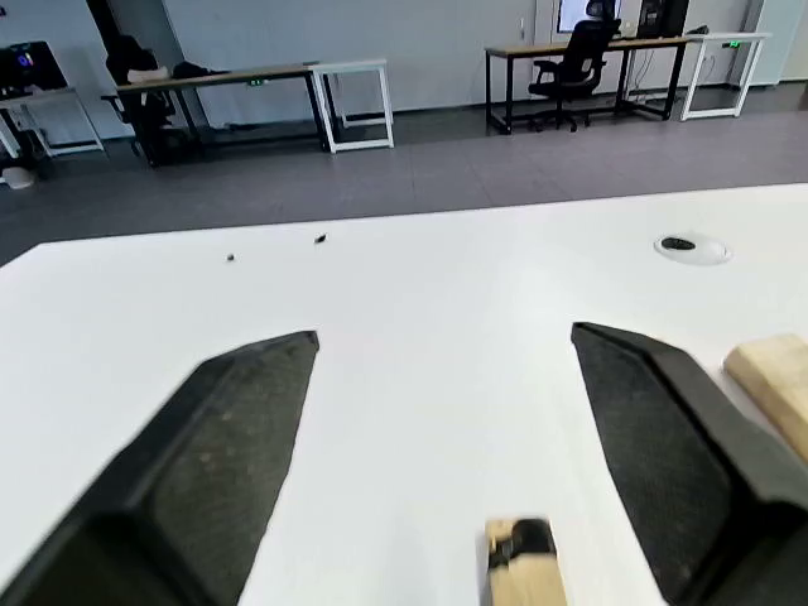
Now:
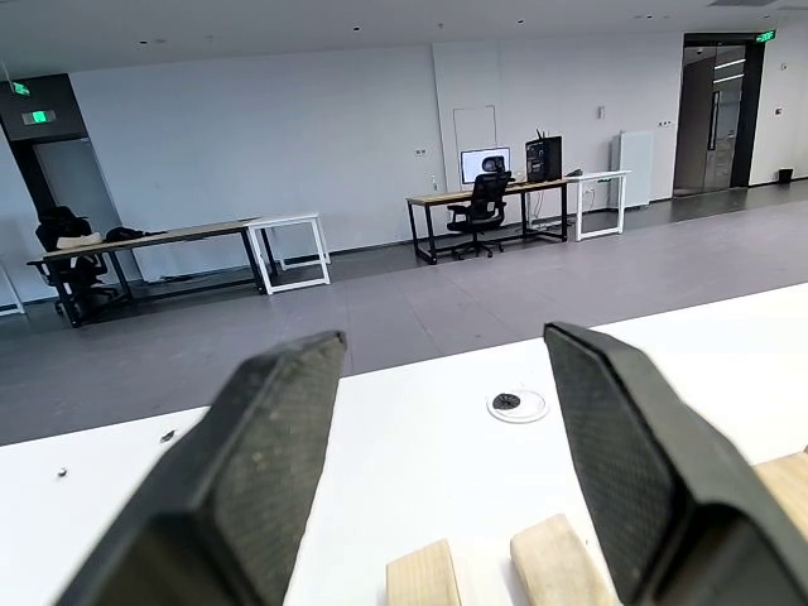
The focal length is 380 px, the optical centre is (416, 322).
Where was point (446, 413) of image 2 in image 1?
[605, 249]
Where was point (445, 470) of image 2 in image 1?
[616, 294]
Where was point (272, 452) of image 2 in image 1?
on the gripper
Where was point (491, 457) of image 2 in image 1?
[666, 289]
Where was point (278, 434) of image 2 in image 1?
on the gripper
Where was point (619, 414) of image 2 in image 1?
on the gripper
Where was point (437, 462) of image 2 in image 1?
[606, 288]
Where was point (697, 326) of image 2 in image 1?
out of view
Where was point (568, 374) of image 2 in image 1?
on the gripper
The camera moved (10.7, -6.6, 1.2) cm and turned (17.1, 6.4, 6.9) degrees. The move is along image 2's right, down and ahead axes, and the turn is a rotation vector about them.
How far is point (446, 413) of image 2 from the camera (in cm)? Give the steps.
In image 1: (605, 249)
Lens distortion: small
With the camera's turn undone = (605, 249) rotated by (-17.1, -6.4, -6.9) degrees = (549, 346)
Parallax in x = 549 − 446 = 103 px
Pixels from centre = 549 − 416 = 133 px
Depth = (focal length × move right − pixels from centre × move ahead) / parallax = (380 × 10.7 − 133 × 1.2) / 103 = (4066 − 159.6) / 103 = 3906.4 / 103 = 37.9 cm
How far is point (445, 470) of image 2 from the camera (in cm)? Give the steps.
In image 1: (616, 294)
Lens distortion: small
With the camera's turn undone = (616, 294) rotated by (-17.1, -6.4, -6.9) degrees = (569, 386)
Parallax in x = 569 − 445 = 124 px
Pixels from centre = 569 − 416 = 153 px
Depth = (focal length × move right − pixels from centre × move ahead) / parallax = (380 × 10.7 − 153 × 1.2) / 124 = (4066 − 183.6) / 124 = 3882.4 / 124 = 31.3 cm
